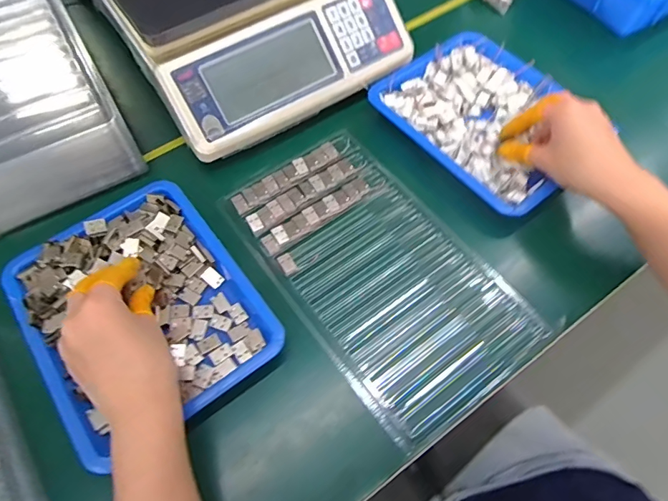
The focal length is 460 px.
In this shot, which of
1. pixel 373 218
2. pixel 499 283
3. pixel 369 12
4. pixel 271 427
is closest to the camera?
pixel 271 427

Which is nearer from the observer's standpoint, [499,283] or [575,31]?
[499,283]

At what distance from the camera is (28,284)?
40.5 centimetres

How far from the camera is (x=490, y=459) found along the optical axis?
518 mm

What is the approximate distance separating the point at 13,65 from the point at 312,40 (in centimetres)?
31.4

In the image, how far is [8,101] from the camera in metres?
0.455

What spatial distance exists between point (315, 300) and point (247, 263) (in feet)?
0.242

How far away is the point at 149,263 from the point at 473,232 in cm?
33.1

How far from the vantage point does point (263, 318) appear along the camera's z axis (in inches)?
15.28

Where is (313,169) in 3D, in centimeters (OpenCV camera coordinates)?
(-2.1, -8.4, 48.2)

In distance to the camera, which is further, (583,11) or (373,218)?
(583,11)

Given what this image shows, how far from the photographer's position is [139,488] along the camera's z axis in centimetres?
28.6

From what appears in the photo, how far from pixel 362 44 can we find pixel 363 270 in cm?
25.7

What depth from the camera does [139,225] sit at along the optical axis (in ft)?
1.410

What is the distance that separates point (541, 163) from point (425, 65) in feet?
0.629

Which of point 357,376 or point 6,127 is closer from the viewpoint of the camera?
point 357,376

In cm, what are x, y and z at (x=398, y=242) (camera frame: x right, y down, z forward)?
(6.3, -0.7, 45.3)

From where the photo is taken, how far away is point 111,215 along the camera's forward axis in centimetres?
43.4

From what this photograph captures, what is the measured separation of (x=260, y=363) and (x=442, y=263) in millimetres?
192

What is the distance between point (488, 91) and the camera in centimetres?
52.8

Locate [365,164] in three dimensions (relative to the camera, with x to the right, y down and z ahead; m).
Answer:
(0.033, -0.091, 0.489)

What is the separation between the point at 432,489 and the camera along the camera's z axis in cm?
56.4

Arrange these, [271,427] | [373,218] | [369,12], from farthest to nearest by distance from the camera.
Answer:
1. [369,12]
2. [373,218]
3. [271,427]
